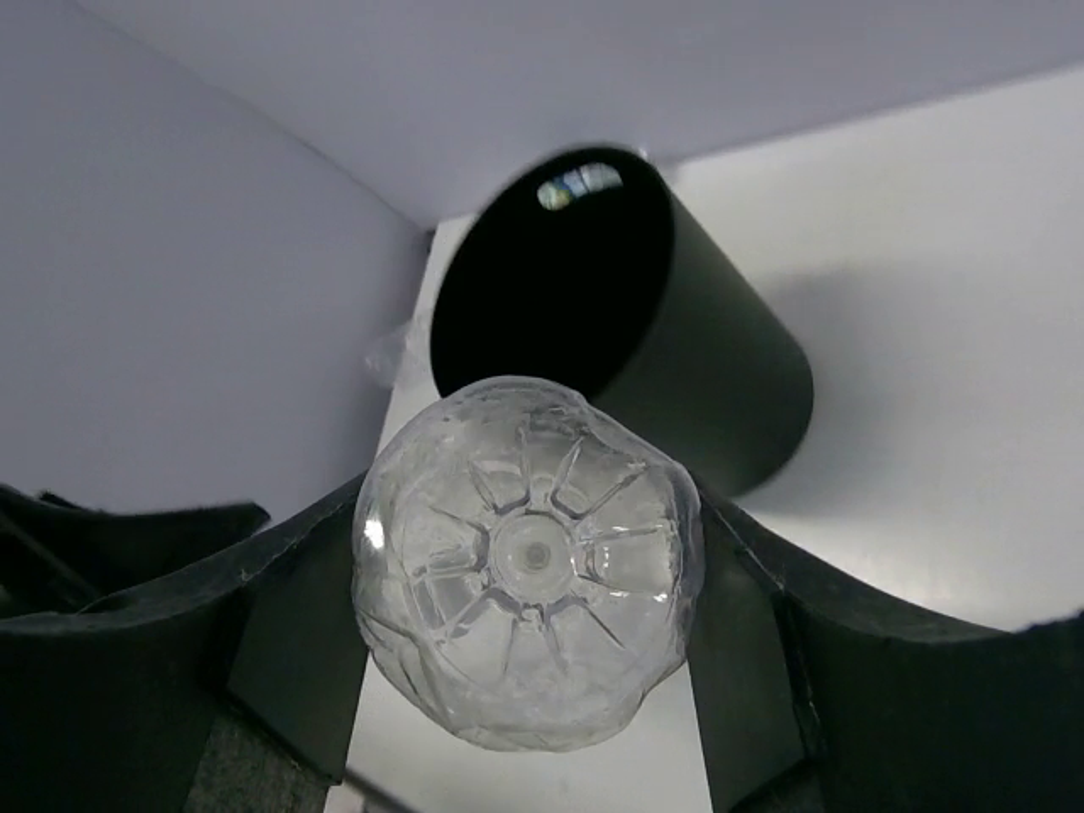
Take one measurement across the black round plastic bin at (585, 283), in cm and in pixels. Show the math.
Real size ≈ 28.6 cm
Edge pixels: (461, 246), (810, 372)
Apparent size = √((810 - 461)² + (372 - 246)²) = 371 px
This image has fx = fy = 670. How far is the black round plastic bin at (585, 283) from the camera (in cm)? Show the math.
Depth = focal length × real size / apparent size = 670 × 28.6 / 371 = 51.6 cm
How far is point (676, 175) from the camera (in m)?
0.697
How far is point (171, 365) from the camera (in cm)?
73.5
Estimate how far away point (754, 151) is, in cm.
64.3
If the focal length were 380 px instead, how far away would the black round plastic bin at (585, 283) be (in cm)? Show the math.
Depth = focal length × real size / apparent size = 380 × 28.6 / 371 = 29.3 cm
